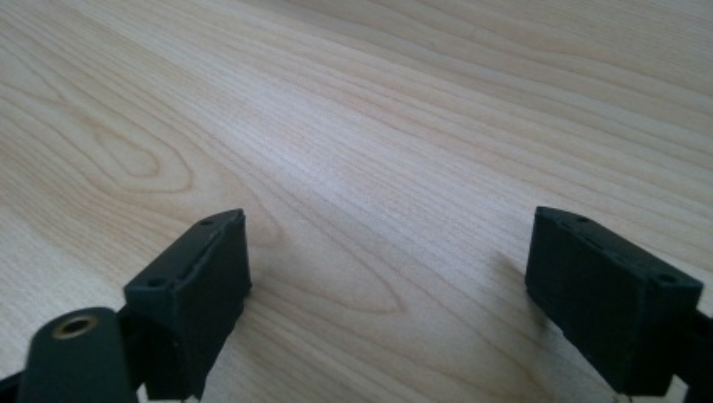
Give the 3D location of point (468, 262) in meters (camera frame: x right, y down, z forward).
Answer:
(0.034, 0.018, 0.111)

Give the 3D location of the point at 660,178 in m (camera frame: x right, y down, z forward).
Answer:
(0.106, -0.008, 0.126)

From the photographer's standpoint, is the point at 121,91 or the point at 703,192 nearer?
the point at 703,192

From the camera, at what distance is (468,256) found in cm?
11.2

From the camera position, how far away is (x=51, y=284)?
0.11 m

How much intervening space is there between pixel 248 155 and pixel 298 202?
0.03 metres

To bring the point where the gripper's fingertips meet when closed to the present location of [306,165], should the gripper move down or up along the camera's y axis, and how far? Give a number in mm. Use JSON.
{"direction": "up", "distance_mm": 21}

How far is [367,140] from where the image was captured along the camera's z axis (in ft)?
0.44

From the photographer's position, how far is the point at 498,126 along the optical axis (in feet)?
0.45

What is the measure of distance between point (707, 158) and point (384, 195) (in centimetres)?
11.7

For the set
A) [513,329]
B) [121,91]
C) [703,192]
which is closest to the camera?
[513,329]

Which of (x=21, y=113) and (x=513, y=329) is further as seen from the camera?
(x=21, y=113)

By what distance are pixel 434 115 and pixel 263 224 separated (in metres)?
0.07

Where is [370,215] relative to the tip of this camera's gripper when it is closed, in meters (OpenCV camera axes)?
(-0.004, -0.004, 0.006)

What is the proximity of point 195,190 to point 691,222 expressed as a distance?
164 mm

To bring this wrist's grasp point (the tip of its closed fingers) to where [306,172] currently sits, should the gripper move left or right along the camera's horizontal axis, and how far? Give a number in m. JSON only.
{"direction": "left", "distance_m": 0.026}

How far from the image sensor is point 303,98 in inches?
5.62

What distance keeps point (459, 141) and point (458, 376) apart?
78 millimetres

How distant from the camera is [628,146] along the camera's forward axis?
0.433 feet

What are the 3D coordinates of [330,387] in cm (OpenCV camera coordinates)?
(-0.6, 4.8, 9.5)

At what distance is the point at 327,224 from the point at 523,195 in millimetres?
66

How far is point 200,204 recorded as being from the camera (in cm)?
12.0

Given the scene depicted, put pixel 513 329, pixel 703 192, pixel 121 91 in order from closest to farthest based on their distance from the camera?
pixel 513 329, pixel 703 192, pixel 121 91

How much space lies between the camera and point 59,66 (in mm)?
152

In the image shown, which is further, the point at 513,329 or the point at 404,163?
the point at 404,163

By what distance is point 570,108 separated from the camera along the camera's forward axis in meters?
0.14

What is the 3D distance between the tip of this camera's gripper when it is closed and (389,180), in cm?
2.0
